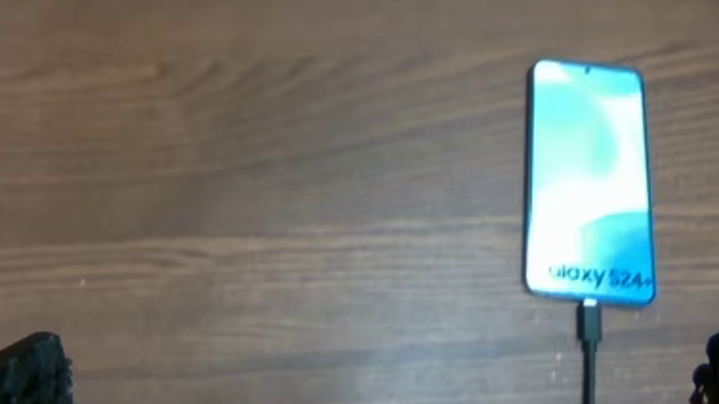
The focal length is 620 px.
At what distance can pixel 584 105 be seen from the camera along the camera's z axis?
0.400 m

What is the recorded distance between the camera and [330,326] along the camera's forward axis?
1.176ft

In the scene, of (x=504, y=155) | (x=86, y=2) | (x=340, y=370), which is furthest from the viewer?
(x=86, y=2)

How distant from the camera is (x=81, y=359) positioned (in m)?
0.349

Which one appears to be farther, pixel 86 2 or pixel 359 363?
pixel 86 2

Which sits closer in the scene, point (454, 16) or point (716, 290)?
point (716, 290)

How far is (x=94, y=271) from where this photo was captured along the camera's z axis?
0.366 meters

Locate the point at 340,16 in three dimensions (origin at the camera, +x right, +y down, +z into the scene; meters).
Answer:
(-0.013, -0.132, 0.430)

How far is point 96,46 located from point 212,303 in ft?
0.649

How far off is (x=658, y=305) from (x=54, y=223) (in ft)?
1.185

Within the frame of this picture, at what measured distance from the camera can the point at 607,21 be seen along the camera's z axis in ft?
1.422

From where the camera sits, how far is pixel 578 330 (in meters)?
0.360

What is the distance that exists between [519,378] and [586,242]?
0.088 metres

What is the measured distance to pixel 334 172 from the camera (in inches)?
15.33

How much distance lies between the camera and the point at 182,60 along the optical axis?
415mm

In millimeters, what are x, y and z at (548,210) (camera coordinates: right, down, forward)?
(115, 5, 376)

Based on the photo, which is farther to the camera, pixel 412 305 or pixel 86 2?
pixel 86 2

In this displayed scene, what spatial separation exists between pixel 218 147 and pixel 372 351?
15.8cm

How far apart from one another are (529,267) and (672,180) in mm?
117

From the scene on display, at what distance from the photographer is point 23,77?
0.408m

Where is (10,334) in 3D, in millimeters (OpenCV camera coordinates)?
(-193, 73, 353)

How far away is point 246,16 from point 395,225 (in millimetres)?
184

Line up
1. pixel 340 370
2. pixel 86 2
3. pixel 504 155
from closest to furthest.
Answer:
pixel 340 370 < pixel 504 155 < pixel 86 2
